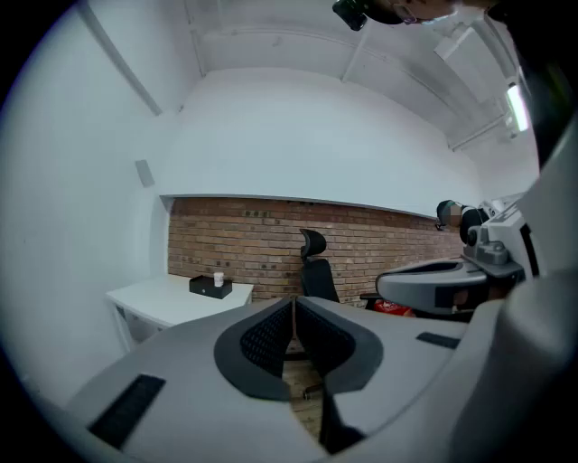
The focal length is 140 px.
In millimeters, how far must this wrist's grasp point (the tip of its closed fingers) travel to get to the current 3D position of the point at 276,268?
973

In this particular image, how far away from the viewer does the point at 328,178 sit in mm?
987

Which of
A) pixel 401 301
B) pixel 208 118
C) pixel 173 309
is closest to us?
pixel 401 301

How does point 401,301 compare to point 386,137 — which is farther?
point 386,137

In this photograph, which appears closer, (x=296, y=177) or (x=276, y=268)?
(x=296, y=177)

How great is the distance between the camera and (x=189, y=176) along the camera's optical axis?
0.876 meters

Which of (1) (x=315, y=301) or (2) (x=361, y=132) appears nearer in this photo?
(1) (x=315, y=301)

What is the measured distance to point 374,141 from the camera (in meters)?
1.062

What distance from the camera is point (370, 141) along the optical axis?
105.7 centimetres

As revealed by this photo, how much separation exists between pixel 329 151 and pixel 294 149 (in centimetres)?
28.2

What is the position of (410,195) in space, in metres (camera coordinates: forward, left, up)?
(1.075, -1.188, 0.333)

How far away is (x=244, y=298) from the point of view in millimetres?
747

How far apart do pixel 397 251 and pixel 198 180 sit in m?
1.912

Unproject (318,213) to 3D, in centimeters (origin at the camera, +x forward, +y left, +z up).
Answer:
(111.6, -23.3, 13.0)

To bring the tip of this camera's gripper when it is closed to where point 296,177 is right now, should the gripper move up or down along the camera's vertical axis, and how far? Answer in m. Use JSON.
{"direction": "up", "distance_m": 0.432}

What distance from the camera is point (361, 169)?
1.025 m

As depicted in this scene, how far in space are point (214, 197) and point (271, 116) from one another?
2.796ft

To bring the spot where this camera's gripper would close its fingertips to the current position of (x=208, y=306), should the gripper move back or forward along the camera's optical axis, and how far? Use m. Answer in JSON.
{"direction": "forward", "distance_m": 0.480}

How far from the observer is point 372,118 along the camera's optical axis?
108.5 centimetres

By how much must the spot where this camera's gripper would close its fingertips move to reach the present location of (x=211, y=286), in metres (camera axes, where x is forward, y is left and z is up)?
(0.606, 0.477, -0.286)

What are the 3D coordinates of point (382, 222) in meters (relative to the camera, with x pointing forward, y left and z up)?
(1.180, -0.894, 0.063)

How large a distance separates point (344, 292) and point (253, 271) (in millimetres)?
795

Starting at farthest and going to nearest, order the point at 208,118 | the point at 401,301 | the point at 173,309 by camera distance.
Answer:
1. the point at 208,118
2. the point at 173,309
3. the point at 401,301

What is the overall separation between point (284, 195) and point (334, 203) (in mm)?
402

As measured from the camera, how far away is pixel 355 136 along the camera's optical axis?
40.97 inches

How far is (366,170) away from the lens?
40.52 inches

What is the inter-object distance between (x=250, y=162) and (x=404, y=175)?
143.9cm
